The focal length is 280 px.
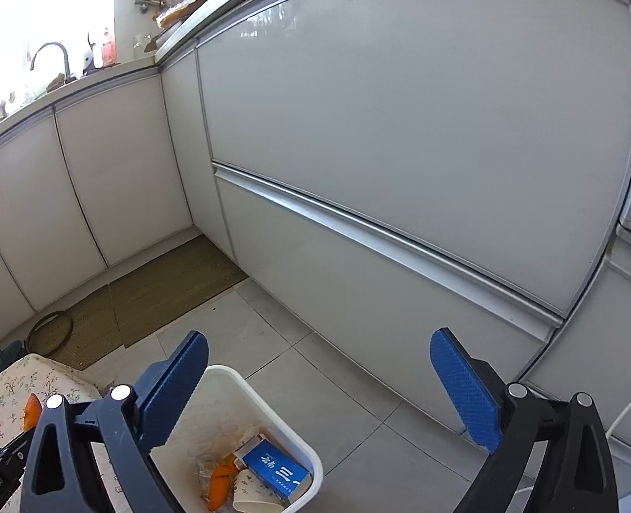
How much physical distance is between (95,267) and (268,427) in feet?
2.995

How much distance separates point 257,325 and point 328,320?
29.2cm

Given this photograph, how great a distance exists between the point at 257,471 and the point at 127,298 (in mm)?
804

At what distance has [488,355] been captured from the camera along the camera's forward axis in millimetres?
270

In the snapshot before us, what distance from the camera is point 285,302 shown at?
673 millimetres

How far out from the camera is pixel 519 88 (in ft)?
0.463

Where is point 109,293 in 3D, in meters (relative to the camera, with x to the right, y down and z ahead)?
(-0.812, 0.144, 0.866)

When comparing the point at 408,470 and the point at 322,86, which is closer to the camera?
the point at 322,86

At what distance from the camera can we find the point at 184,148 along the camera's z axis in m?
0.773

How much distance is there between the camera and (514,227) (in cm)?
20.0

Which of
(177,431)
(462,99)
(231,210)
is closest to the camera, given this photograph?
(462,99)

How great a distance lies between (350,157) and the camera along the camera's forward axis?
31.3cm

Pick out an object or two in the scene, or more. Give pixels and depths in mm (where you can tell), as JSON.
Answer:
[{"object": "paper cup", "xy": [251, 494]}, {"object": "blue carton", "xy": [276, 467], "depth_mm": 343}, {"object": "orange scrap", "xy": [219, 484], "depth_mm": 341}]

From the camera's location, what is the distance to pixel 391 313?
0.381m

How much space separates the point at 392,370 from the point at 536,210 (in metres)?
0.366

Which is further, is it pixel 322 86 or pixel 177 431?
pixel 177 431

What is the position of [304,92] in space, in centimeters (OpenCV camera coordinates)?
(-1.5, -21.3, 31.4)

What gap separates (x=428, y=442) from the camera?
0.446 metres
